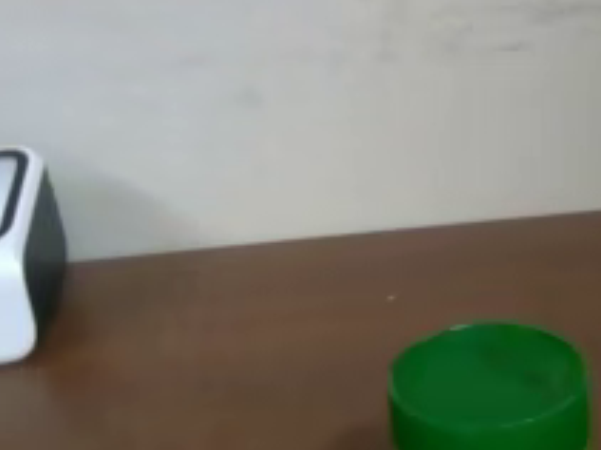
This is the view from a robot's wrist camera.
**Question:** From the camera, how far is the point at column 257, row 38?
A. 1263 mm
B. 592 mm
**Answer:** B.

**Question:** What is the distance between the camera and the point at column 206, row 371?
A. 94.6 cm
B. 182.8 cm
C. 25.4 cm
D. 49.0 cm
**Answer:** D.

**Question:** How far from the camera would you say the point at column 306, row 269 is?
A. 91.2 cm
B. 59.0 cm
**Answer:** B.

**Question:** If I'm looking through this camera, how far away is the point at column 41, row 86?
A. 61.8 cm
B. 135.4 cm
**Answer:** A.

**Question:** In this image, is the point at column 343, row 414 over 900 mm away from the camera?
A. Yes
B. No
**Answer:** B.

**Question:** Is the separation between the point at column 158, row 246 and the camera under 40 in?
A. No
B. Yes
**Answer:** B.

